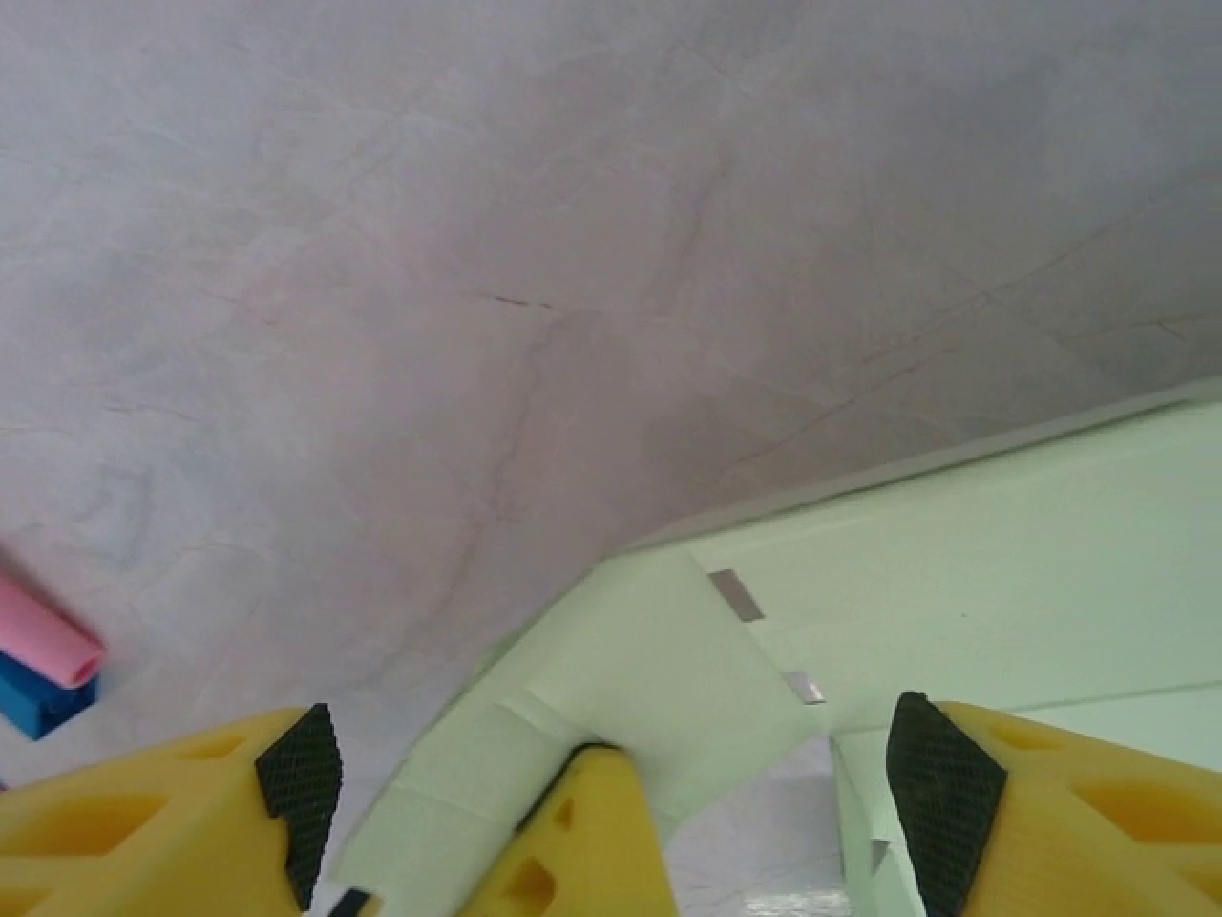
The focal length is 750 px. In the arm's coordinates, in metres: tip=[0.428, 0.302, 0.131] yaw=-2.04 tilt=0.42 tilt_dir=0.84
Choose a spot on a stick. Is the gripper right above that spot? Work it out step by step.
Stick: pixel (39, 629)
Spot straight below the gripper: (790, 454)
Offset right in the image ≈ -0.343 m
Offset up in the image ≈ -0.127 m
Image right, in the arm's axes = (cos(yaw), sin(yaw)) = (cos(-2.04), sin(-2.04)) = (-0.452, -0.892)
Image up, in the arm's axes = (-sin(yaw), cos(yaw)) = (0.892, -0.452)
Move = offset right * image right + offset up * image up = -0.343 * (-0.452, -0.892) + (-0.127) * (0.892, -0.452) = (0.042, 0.363) m
Target = tip + move = (0.428, 0.302) + (0.042, 0.363) = (0.470, 0.665) m
Length of the move = sqrt(0.042^2 + 0.363^2) = 0.365 m
Lined up (within 0.02 m)? 0.365 >= 0.02, so no
